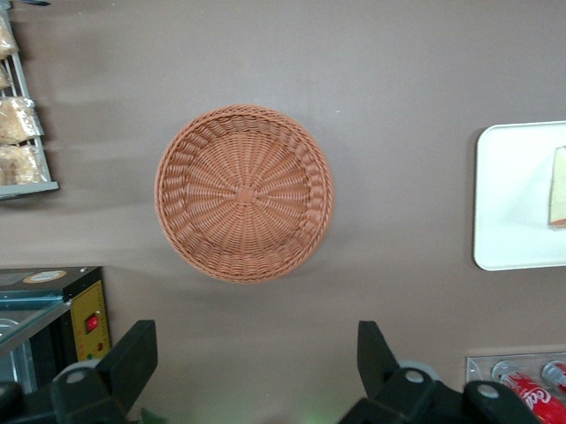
> Which side of the image has the cream-white rectangular tray seen at 514,236 in it, left or right?
Right.
> Would a gripper starting at the right edge of the image have more or less risk of hitting the cream-white rectangular tray seen at 514,236 than one at the left edge?
More.
